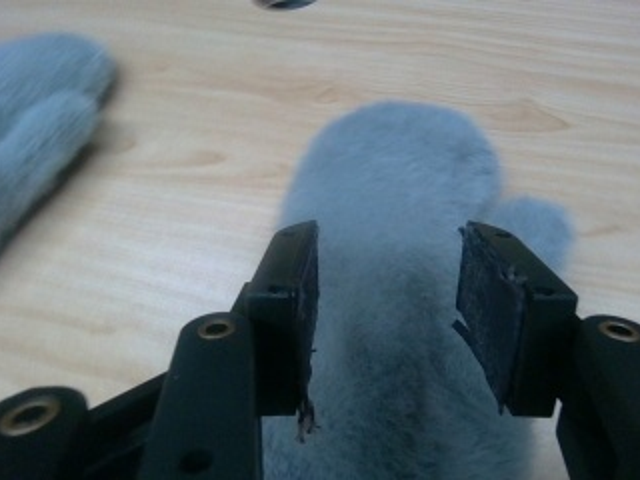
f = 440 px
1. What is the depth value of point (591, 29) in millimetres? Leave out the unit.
261
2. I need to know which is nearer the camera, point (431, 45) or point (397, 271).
point (397, 271)
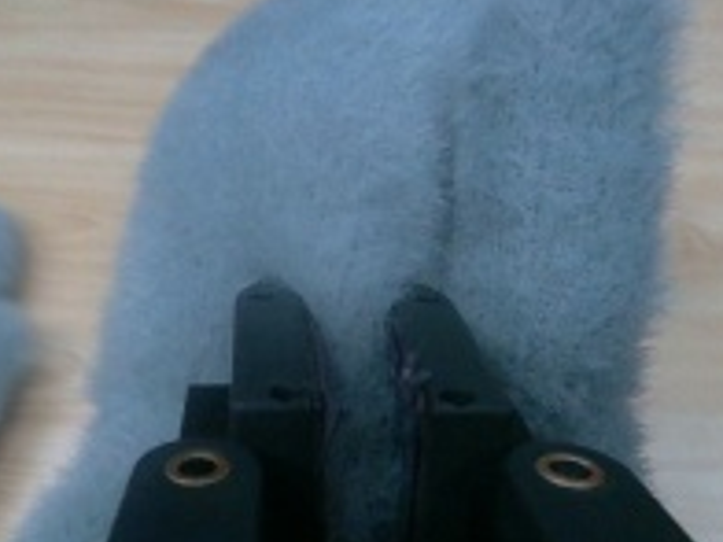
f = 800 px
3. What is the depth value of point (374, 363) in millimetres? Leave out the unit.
96
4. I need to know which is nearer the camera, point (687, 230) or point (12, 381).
point (12, 381)
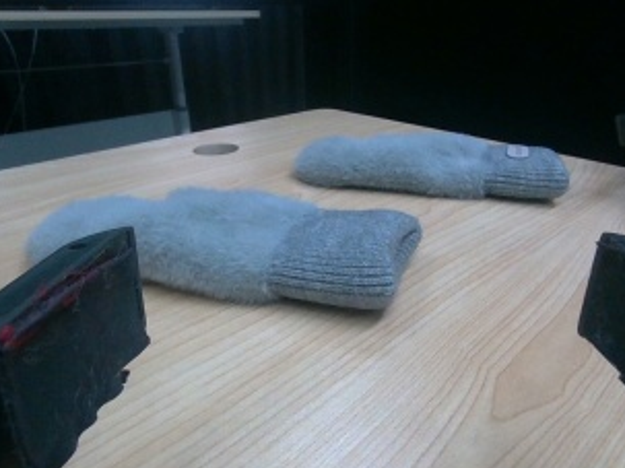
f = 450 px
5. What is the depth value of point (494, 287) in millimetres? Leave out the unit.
243
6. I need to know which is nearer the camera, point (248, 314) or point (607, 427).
point (607, 427)
